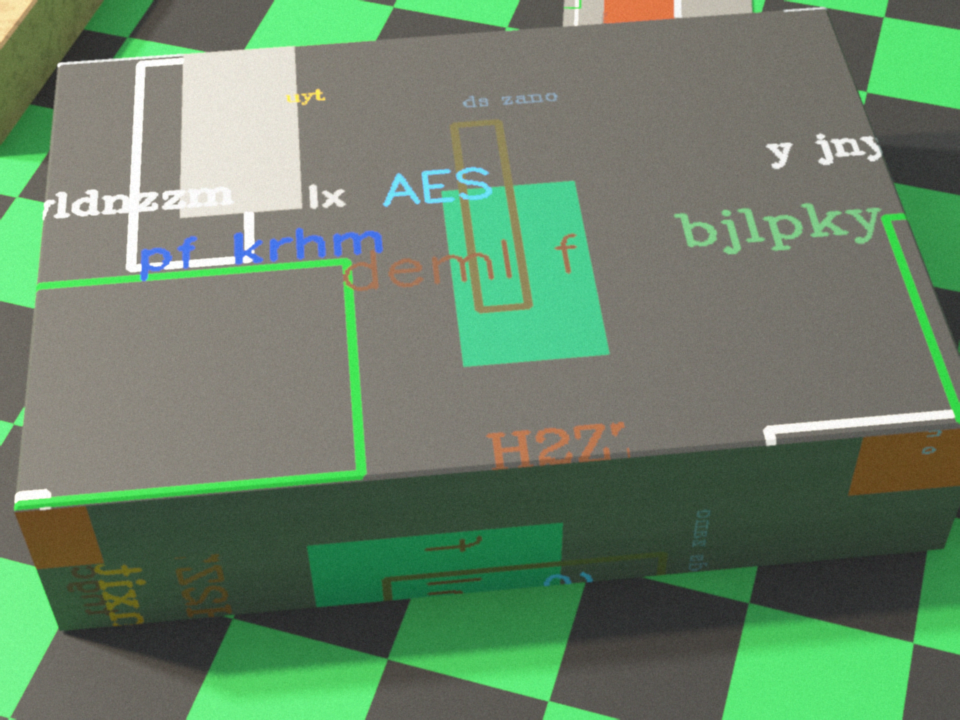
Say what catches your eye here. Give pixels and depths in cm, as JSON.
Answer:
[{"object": "box", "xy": [474, 321], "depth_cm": 34.4}]

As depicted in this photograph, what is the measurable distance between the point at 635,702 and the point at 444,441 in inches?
2.62

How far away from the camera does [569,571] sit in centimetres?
34.9

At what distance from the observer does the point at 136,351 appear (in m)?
0.339

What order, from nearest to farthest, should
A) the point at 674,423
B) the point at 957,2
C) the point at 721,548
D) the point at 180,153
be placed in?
1. the point at 674,423
2. the point at 721,548
3. the point at 180,153
4. the point at 957,2

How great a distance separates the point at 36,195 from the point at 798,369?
21.0 centimetres

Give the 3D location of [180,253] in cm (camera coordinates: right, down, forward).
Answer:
(-6.4, -2.3, 35.8)

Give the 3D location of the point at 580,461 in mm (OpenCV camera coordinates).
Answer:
(19, 20, 321)

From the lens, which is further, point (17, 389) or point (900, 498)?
point (17, 389)

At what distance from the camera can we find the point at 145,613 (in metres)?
0.345

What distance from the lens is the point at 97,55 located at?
1.545 ft

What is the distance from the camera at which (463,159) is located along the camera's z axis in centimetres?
37.6

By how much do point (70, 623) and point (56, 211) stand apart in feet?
0.296

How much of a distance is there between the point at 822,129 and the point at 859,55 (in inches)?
3.78

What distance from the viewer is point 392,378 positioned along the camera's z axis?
1.096 feet

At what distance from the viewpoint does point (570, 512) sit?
0.333 meters

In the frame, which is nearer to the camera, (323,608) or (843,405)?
(843,405)

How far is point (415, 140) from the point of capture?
380mm
